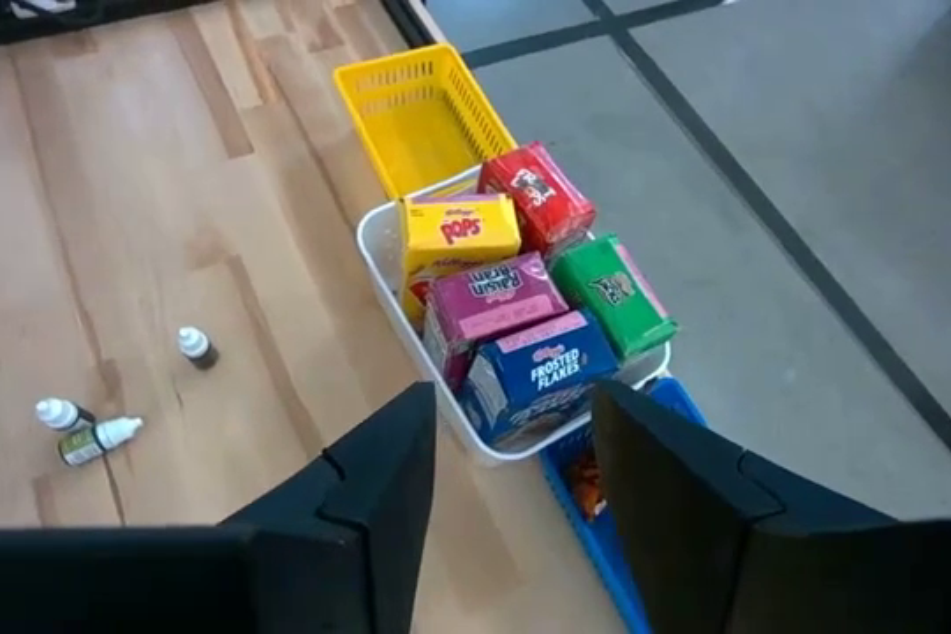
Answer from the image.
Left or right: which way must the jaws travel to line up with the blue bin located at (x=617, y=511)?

Right

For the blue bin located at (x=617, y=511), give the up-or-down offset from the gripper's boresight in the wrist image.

Down: 0.8 cm

